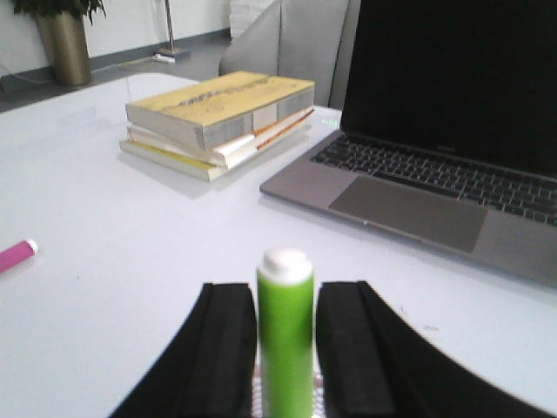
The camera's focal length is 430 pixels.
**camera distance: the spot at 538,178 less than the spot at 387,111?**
Yes.

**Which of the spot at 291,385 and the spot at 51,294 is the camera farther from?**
The spot at 51,294 is more distant.

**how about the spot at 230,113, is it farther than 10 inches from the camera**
Yes.

